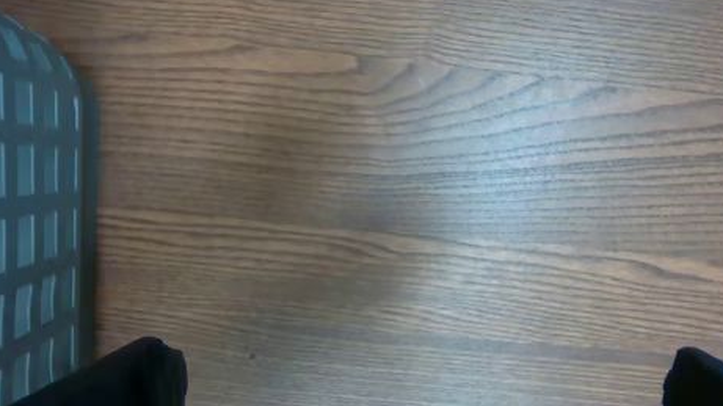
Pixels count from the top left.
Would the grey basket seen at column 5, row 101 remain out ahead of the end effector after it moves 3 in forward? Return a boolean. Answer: true
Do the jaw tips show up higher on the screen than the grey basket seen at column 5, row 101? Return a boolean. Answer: false
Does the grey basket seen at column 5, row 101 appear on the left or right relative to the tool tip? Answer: left
